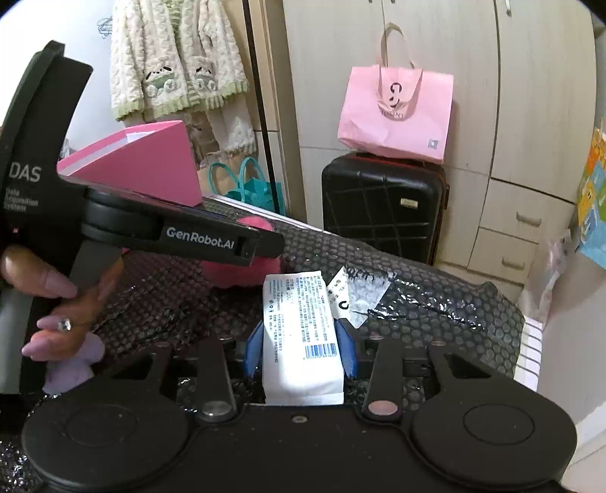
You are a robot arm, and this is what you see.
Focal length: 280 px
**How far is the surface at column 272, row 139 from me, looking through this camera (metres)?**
About 1.216 m.

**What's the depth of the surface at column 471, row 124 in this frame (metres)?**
It's about 0.662 m away.

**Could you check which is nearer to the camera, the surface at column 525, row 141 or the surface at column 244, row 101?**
The surface at column 525, row 141 is closest.

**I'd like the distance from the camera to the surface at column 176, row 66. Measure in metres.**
The depth is 0.794 m.

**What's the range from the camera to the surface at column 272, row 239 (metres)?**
Roughly 0.187 m.

